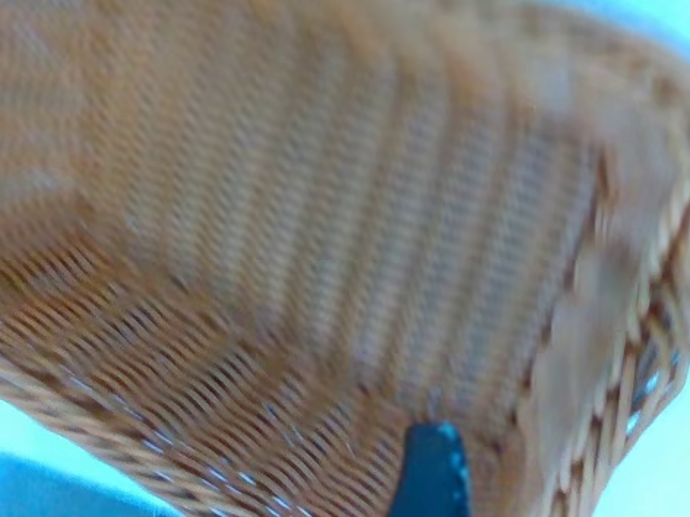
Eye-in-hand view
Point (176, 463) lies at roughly 13 inches from the camera.
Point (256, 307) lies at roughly 16 inches from the camera.
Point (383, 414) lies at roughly 15 inches from the camera.
